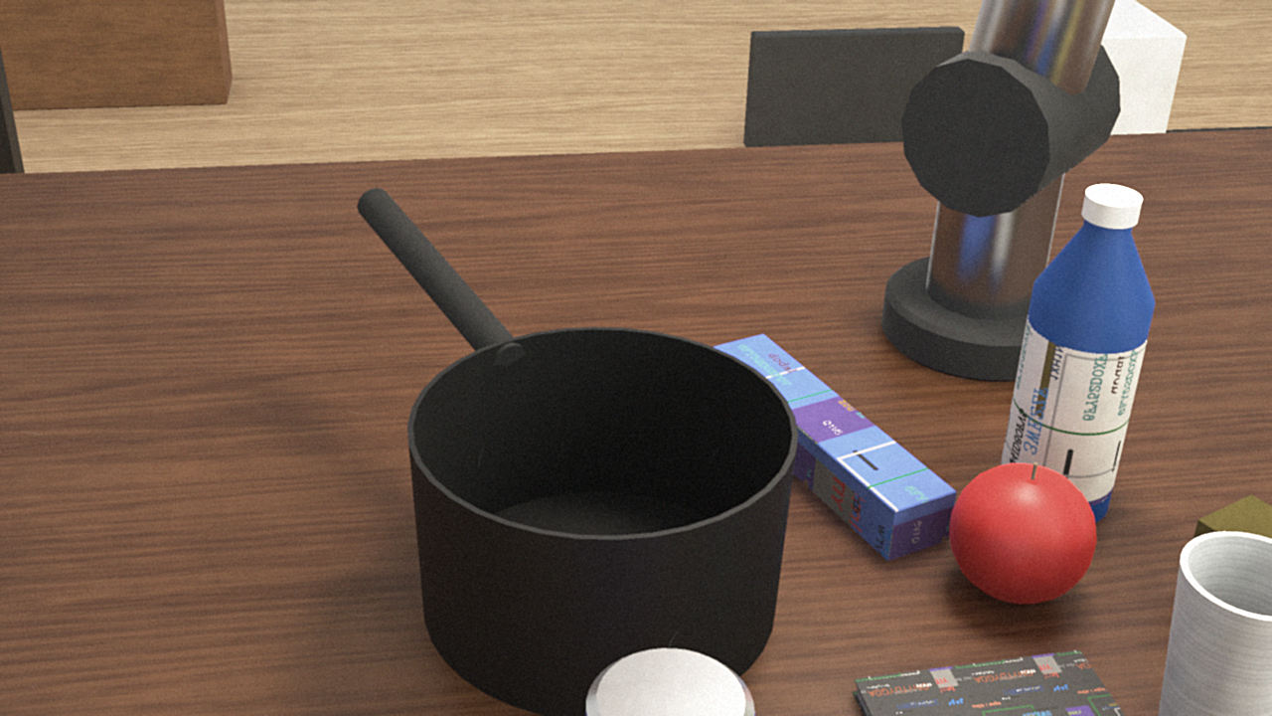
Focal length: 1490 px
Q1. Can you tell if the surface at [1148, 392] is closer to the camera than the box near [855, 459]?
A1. no

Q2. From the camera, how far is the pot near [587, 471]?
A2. about 0.896 metres

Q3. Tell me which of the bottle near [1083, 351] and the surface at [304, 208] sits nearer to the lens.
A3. the bottle near [1083, 351]

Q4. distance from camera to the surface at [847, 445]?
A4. about 0.897 metres

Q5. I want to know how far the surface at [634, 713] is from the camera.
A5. about 0.574 metres

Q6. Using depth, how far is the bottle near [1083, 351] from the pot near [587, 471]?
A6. about 0.295 metres

